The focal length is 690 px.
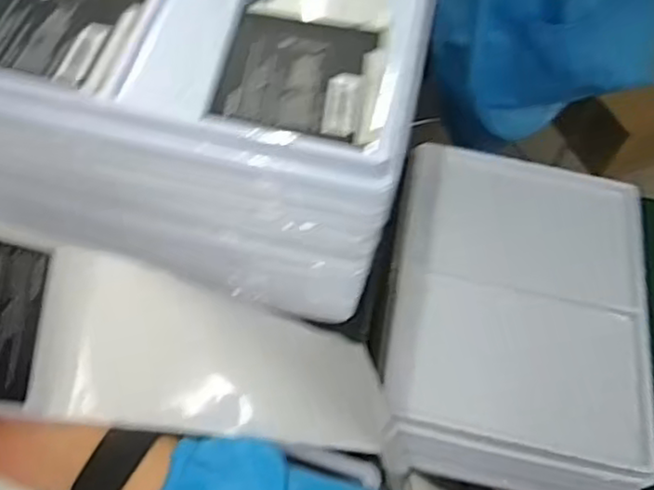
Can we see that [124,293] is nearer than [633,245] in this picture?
Yes

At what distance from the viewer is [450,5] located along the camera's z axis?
0.894 meters

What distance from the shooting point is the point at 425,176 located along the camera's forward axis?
731 millimetres

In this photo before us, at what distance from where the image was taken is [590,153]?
1387 mm

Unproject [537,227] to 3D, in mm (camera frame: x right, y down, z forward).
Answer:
(230, -19, 771)

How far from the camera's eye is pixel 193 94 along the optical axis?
383 millimetres

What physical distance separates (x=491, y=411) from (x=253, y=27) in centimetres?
44.2

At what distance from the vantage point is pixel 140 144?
0.384 metres

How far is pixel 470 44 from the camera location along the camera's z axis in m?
0.905

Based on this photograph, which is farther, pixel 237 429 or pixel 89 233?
pixel 89 233

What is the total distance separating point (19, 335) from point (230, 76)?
0.183 metres

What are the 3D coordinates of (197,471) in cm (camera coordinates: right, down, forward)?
(-6.9, 12.0, 36.0)

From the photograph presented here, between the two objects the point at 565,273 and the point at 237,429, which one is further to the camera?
the point at 565,273

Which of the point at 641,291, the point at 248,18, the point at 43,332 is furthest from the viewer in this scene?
the point at 641,291

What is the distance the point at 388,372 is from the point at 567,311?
216mm

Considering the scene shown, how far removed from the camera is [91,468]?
0.361 meters

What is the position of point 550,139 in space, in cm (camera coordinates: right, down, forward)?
(45.2, -21.4, 143.0)

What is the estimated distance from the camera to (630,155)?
139.7 centimetres

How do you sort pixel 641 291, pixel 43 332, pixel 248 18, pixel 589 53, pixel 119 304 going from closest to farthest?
pixel 43 332, pixel 119 304, pixel 248 18, pixel 641 291, pixel 589 53

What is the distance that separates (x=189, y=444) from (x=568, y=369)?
1.463 feet

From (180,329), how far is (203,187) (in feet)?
0.290

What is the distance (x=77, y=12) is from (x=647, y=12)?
0.771m

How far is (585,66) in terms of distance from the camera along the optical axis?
0.945 meters
